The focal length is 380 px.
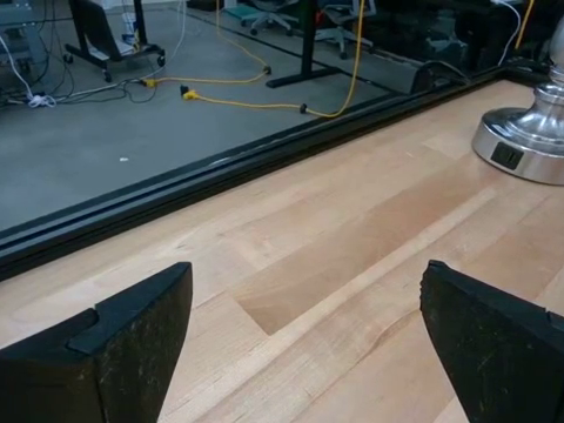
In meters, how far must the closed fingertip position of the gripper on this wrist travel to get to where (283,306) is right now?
0.161

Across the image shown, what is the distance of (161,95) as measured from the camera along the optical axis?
2508 millimetres

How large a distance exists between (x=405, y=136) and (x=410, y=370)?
31.8cm

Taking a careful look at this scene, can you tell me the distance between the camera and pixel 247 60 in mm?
3152

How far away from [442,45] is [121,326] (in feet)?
12.606

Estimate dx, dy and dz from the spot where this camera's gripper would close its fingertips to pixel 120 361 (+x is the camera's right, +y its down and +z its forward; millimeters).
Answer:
(-36, 6, -44)

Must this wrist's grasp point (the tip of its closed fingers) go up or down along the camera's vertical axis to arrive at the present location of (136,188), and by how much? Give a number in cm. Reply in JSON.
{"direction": "up", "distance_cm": 4.0}

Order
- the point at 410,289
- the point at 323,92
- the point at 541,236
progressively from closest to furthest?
the point at 410,289 → the point at 541,236 → the point at 323,92

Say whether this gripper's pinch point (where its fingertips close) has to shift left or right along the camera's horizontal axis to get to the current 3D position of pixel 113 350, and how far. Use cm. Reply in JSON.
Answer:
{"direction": "left", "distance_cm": 3.6}

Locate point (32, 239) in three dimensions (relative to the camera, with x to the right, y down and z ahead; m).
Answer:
(-0.185, 0.021, 0.276)

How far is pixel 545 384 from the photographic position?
0.063 meters

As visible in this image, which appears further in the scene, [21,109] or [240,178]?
[21,109]

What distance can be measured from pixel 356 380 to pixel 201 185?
0.209 m

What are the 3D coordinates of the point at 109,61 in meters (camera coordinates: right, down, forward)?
(-1.199, -1.042, 2.615)

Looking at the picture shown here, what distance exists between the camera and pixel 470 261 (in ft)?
1.019

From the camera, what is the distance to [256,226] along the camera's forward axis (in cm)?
32.7

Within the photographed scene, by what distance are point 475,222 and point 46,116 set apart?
8.090 ft

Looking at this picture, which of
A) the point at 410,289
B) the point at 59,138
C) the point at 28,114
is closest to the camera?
the point at 410,289

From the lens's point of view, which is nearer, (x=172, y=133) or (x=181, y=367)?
(x=181, y=367)

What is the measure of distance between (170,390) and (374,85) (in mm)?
3012

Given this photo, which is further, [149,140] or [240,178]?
[149,140]

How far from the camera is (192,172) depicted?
0.350m

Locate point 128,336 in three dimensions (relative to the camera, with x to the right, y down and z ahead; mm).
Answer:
(-28, 23, 68)

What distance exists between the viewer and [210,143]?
207.8cm

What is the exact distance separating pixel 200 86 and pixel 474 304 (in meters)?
2.817

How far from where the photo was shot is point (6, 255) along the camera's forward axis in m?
0.262

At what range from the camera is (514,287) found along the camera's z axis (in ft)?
0.952
